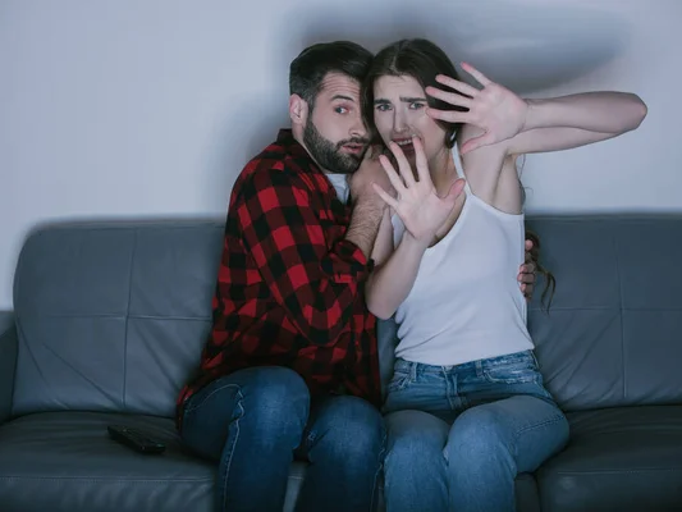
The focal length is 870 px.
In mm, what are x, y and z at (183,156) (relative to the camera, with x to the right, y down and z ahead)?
(-475, -299, 2615)

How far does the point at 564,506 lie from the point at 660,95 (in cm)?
132

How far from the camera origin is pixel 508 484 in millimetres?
1686

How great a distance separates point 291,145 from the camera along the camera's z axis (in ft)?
6.88

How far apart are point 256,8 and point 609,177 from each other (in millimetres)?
1159

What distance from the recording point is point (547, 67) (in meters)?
2.56

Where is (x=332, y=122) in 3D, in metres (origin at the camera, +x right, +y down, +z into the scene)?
(-0.02, -0.32, 2.06)

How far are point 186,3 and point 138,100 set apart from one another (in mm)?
320

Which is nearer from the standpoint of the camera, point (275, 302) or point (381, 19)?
point (275, 302)

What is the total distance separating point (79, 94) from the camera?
8.58ft

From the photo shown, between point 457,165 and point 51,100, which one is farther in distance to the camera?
point 51,100

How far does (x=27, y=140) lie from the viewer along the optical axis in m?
2.65

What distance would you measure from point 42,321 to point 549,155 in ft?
5.01

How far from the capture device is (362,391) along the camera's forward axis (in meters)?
2.10

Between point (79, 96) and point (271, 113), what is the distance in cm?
59

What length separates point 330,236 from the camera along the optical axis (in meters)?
2.01

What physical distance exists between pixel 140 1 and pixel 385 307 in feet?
4.08

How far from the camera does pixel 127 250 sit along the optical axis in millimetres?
2412

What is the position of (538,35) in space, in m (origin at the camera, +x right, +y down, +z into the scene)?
(0.58, -0.65, 2.55)

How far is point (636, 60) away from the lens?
2550 millimetres

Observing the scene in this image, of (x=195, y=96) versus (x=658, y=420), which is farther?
(x=195, y=96)
